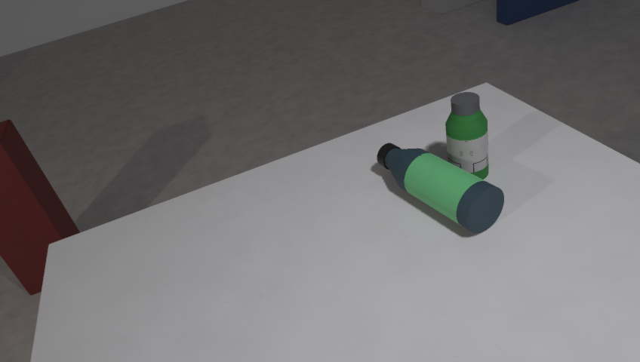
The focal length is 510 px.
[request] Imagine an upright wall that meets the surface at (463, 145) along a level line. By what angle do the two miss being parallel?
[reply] 0°.
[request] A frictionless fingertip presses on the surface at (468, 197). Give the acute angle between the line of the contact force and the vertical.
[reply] 36°.
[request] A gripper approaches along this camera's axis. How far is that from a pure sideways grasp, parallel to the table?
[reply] 34°.
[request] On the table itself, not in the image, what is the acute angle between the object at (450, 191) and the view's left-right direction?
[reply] 58°.
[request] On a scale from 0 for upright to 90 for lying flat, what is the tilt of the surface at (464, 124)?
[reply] 27°.
